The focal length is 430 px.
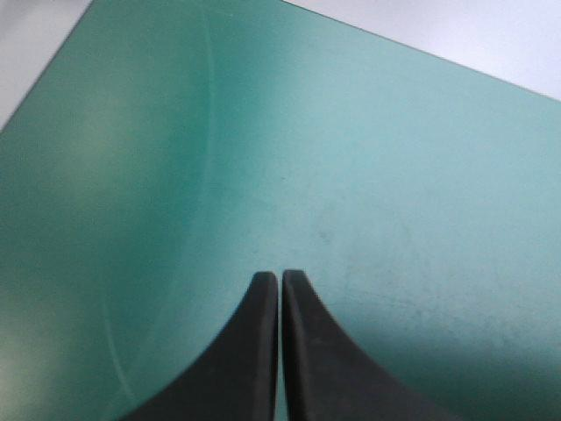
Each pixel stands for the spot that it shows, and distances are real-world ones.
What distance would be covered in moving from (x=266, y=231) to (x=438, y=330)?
0.612 ft

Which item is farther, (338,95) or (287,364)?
(338,95)

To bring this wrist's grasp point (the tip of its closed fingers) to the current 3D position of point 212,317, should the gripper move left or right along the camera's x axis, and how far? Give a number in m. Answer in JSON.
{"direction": "left", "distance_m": 0.057}

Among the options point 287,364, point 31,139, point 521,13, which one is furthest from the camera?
point 521,13

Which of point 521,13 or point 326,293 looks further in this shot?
point 521,13

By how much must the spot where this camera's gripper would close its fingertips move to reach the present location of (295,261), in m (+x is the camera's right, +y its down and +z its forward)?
(0.016, 0.037, 0.287)

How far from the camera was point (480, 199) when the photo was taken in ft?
1.584

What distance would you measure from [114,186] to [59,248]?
7.0cm

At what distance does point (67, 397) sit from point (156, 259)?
4.70 inches

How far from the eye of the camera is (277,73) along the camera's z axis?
491mm

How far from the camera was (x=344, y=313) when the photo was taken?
39.7 centimetres

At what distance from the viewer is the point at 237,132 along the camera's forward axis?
44.9 cm

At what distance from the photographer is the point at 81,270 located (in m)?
0.362

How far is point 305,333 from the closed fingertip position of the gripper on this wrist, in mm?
37

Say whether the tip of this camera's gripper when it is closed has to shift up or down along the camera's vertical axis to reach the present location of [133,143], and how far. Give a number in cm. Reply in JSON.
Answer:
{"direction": "up", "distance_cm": 7.5}

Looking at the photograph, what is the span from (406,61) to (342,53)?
8.4 centimetres

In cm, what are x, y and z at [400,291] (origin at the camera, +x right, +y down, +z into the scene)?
(11.8, 9.9, 41.9)

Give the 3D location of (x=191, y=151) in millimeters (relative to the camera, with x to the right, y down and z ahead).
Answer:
(-85, -37, 428)

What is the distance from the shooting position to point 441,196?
1.556 ft

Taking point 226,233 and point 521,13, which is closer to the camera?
point 226,233

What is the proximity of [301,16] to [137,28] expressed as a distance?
0.196 m

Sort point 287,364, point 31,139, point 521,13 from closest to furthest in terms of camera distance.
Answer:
1. point 287,364
2. point 31,139
3. point 521,13

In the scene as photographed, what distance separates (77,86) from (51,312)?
21.6 centimetres

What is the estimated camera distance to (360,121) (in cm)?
49.1

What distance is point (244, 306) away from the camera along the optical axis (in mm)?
95

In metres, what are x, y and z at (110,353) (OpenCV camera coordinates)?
(-0.131, 0.129, 0.344)

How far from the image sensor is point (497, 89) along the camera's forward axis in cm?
55.7
